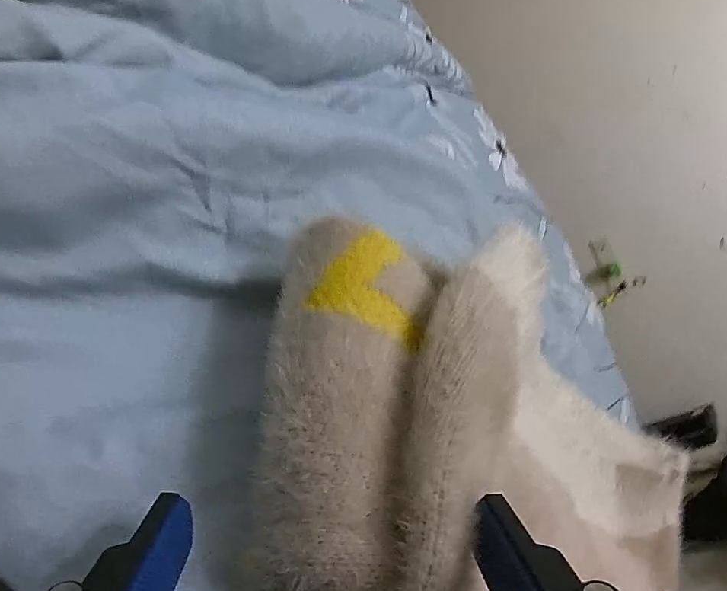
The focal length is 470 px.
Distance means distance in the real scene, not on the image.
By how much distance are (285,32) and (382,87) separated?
0.20 meters

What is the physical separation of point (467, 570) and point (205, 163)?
15.6cm

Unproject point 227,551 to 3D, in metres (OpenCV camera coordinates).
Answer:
(-0.040, 0.074, 0.118)

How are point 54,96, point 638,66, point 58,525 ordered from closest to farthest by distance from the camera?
1. point 58,525
2. point 54,96
3. point 638,66

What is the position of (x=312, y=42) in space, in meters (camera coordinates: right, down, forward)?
(-0.034, -0.189, 0.307)

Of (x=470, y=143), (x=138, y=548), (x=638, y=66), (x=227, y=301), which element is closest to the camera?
(x=138, y=548)

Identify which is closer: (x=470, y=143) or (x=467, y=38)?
(x=470, y=143)

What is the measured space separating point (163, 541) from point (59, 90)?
153mm

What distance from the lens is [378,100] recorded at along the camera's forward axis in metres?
0.43

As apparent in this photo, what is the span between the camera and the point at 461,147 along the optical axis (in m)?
0.56

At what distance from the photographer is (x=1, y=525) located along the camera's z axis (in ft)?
0.28

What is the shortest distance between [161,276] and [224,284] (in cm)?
2.6

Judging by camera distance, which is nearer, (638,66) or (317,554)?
(317,554)

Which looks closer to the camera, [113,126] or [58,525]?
[58,525]

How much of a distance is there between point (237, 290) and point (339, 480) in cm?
9.8

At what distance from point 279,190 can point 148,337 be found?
78 mm

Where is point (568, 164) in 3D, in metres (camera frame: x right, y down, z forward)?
(0.812, -0.543, 1.686)

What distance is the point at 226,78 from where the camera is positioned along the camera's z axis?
218mm

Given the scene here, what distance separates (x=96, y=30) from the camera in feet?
0.51

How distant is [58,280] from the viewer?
0.429ft

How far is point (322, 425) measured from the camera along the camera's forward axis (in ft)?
0.36

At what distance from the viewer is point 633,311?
169.9cm

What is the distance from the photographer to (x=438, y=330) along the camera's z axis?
0.437 ft
